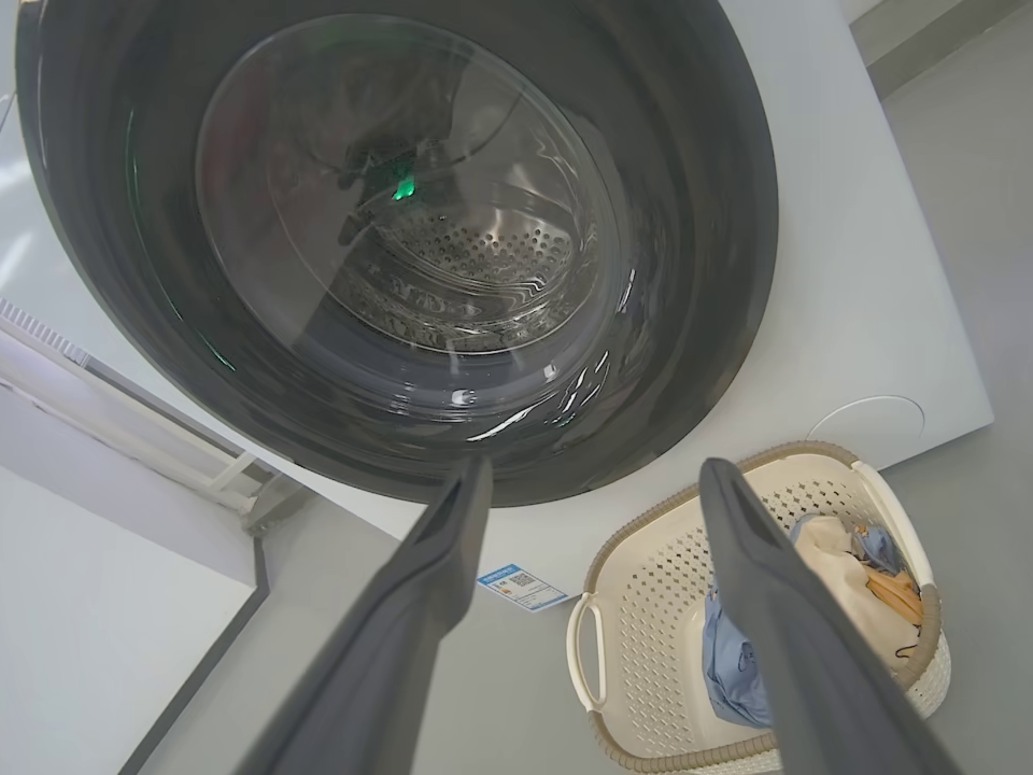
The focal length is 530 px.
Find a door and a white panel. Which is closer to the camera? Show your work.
Door: at (711, 213), depth ≈ 30.3 cm
White panel: at (22, 580), depth ≈ 108.9 cm
Depths: 30.3 < 108.9
Closer to the camera: door
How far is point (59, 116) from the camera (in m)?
0.285
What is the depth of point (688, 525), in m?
0.518
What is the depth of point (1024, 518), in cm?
42.1
